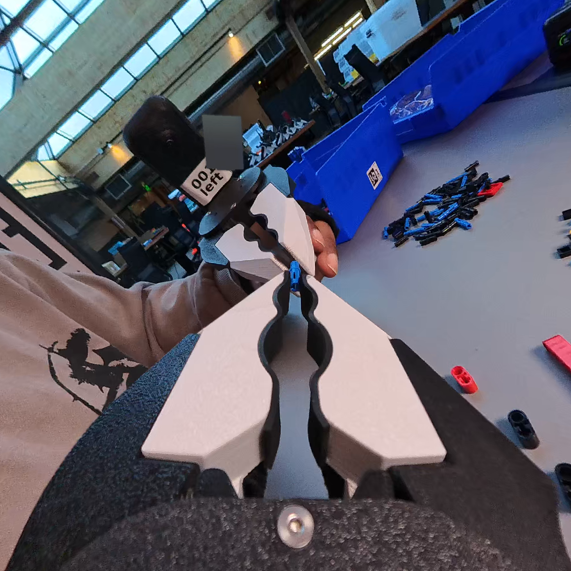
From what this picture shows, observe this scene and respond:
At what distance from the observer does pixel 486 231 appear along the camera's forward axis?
26.8cm

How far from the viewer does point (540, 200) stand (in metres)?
0.254

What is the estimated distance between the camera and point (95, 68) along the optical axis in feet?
15.415

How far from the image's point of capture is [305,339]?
12.59 inches

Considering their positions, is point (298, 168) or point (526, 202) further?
point (298, 168)

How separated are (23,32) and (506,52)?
22.072 ft

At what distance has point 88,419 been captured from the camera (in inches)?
10.22

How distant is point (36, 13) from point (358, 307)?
6.781 meters

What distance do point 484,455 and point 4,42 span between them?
668.7 centimetres

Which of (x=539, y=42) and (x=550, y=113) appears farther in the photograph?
(x=539, y=42)

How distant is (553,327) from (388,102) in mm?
666

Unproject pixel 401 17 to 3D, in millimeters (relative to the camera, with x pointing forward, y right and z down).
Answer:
(3619, 1309, -2920)

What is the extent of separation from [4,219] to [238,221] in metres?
0.659

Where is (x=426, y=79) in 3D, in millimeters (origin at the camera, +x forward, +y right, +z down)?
(691, 307, -435)

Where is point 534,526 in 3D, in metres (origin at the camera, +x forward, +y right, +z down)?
(0.048, 0.042, 0.041)

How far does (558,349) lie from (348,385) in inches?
5.49

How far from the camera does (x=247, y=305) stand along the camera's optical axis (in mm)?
110

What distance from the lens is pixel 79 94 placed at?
187.92 inches

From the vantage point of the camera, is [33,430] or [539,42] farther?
[539,42]

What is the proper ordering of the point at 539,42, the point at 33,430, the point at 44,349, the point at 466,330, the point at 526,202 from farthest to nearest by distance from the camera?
the point at 539,42
the point at 44,349
the point at 526,202
the point at 33,430
the point at 466,330

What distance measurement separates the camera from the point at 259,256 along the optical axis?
18.8cm

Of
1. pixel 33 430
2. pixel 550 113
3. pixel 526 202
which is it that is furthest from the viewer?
pixel 550 113

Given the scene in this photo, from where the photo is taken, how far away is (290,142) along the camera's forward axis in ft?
9.072
